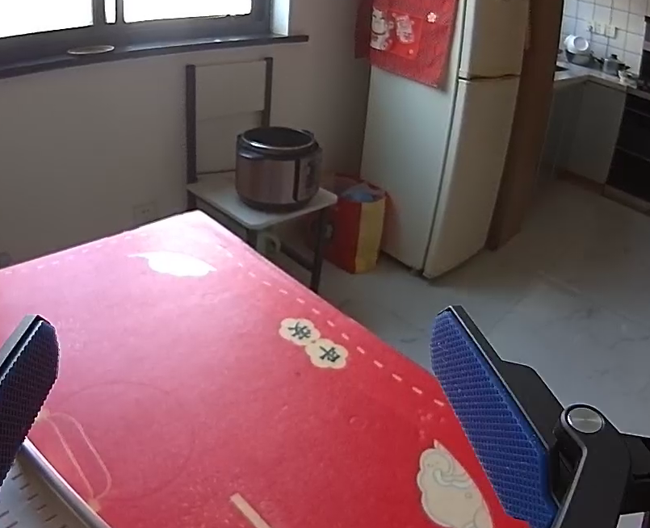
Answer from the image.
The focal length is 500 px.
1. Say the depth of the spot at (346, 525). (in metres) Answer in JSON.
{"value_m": 0.433}
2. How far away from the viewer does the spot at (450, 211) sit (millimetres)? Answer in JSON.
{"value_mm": 1953}
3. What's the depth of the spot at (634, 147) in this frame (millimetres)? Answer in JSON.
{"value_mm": 2899}
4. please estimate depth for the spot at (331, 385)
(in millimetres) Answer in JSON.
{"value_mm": 593}
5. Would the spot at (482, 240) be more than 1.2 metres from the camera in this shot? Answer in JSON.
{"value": true}
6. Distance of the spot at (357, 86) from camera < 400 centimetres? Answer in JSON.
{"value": true}
